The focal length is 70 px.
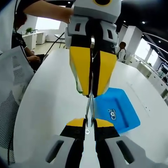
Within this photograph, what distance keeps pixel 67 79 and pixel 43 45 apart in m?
4.01

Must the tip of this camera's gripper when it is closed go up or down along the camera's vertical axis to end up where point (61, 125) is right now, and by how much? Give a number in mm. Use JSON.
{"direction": "down", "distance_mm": 48}

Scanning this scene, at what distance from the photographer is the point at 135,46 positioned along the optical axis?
10.149ft

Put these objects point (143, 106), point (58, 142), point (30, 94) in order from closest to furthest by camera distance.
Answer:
point (58, 142) → point (30, 94) → point (143, 106)

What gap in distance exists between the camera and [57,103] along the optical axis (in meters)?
0.23

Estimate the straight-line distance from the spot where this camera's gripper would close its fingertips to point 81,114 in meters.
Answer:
0.10

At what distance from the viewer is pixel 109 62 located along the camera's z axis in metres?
0.07

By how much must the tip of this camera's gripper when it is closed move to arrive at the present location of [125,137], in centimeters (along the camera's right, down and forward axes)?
(2.3, -1.3, -7.4)

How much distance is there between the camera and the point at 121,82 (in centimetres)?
43.6

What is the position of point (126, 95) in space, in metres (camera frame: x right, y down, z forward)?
(0.168, 0.047, 0.260)

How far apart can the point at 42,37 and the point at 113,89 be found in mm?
4316

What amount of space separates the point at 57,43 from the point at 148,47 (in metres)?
6.13

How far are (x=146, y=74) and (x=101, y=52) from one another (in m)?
3.56

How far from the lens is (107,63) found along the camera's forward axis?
7.4 centimetres

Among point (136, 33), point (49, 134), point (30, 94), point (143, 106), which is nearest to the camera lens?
point (49, 134)

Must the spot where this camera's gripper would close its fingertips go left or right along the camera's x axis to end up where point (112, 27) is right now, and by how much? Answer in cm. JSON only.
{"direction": "right", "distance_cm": 3.1}

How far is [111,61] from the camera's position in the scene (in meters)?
0.07

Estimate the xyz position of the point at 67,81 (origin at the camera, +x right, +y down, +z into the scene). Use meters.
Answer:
(-0.072, -0.013, 0.324)

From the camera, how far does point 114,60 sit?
76 mm

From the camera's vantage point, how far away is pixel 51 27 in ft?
10.10

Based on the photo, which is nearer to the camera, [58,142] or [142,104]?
[58,142]

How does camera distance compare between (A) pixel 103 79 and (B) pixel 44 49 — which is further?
(B) pixel 44 49

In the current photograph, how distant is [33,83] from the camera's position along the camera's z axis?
261 millimetres

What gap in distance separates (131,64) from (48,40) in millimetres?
4762

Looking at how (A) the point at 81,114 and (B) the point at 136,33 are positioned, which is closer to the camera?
(A) the point at 81,114

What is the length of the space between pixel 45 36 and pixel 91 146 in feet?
15.75

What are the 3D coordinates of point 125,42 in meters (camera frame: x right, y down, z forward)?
(2.304, -2.391, 3.240)
